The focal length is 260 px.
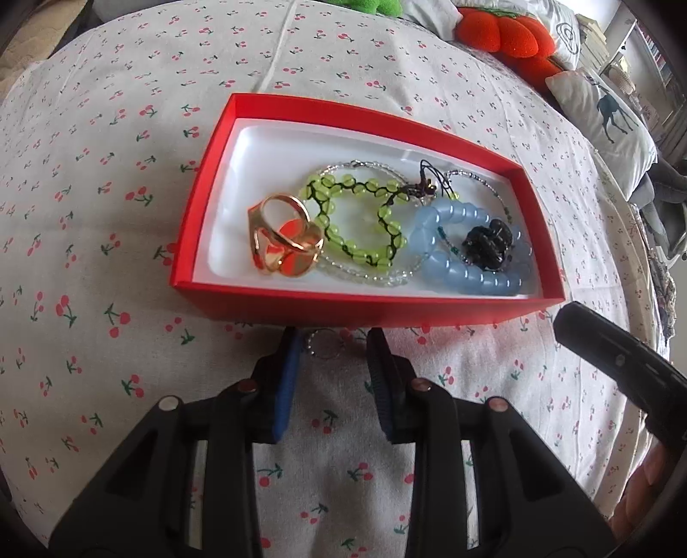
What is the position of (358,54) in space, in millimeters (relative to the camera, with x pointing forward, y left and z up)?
(206, -27, 225)

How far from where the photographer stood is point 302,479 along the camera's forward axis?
0.303 ft

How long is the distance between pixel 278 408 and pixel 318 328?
54mm

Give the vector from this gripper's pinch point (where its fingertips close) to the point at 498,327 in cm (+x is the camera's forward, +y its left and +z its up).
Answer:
(1.5, -10.9, -0.2)

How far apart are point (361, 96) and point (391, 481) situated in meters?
0.265

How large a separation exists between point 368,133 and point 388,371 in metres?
0.110

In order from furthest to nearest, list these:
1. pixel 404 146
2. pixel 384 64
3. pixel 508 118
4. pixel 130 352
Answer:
pixel 508 118 → pixel 384 64 → pixel 404 146 → pixel 130 352

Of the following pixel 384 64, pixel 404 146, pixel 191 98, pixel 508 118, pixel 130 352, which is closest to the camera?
pixel 130 352

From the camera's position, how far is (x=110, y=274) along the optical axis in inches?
3.84

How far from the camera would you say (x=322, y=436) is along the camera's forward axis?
0.103 meters

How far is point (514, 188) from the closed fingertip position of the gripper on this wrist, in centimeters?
15.0

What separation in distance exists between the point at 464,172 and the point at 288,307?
0.122 metres

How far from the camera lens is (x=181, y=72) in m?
0.160

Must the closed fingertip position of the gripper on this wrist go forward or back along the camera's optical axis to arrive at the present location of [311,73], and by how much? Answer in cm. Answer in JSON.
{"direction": "forward", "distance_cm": 6.2}

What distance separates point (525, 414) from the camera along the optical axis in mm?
123

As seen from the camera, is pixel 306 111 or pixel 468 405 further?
pixel 306 111

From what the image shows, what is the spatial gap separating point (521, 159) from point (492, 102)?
0.296ft

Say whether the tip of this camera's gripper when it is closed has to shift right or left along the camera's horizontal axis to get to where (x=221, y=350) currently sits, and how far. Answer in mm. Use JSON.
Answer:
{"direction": "left", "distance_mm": 49}

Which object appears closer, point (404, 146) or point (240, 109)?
point (240, 109)

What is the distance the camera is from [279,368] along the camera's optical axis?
0.288ft

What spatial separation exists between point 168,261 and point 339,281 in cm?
8.5

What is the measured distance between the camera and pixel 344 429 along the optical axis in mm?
105

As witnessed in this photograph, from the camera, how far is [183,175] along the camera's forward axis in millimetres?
129

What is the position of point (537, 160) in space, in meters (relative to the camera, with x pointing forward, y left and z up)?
(0.259, -0.283, 0.151)

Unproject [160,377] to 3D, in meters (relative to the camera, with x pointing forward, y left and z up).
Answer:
(0.092, 0.076, -0.047)

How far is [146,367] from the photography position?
91mm

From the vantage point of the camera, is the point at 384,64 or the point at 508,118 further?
the point at 508,118
